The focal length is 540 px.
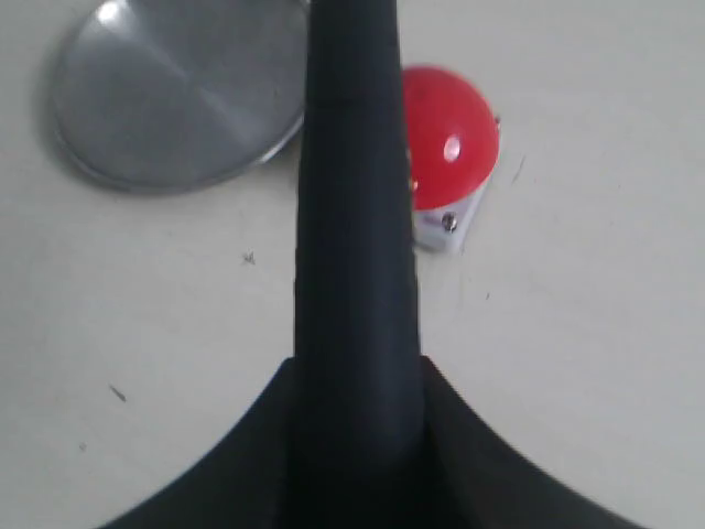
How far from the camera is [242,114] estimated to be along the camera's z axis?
0.385m

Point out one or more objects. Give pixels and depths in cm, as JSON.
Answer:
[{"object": "red button", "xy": [452, 132], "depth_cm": 29.0}, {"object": "plate", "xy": [177, 94], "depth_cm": 39.8}, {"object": "dark handle", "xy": [355, 220], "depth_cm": 8.7}]

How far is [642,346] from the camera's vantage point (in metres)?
0.296

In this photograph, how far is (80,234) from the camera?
0.363 metres

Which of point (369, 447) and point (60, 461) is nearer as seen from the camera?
point (369, 447)

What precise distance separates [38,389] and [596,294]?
329 mm

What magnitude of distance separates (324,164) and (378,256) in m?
0.019

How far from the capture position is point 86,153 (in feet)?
1.235

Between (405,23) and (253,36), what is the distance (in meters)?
0.114

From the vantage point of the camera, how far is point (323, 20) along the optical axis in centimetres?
10.4

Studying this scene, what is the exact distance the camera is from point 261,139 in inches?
14.42

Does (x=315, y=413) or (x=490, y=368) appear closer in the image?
(x=315, y=413)

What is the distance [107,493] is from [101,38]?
0.318 metres

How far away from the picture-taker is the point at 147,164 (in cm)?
37.3

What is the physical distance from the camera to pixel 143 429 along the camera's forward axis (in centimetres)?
30.6

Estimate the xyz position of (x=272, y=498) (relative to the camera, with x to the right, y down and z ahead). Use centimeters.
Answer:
(-0.9, 3.1, 6.6)

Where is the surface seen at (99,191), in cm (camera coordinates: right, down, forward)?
(-17.2, -3.6, 37.5)

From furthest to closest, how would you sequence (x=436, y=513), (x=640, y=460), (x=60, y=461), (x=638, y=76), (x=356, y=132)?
1. (x=638, y=76)
2. (x=60, y=461)
3. (x=640, y=460)
4. (x=356, y=132)
5. (x=436, y=513)
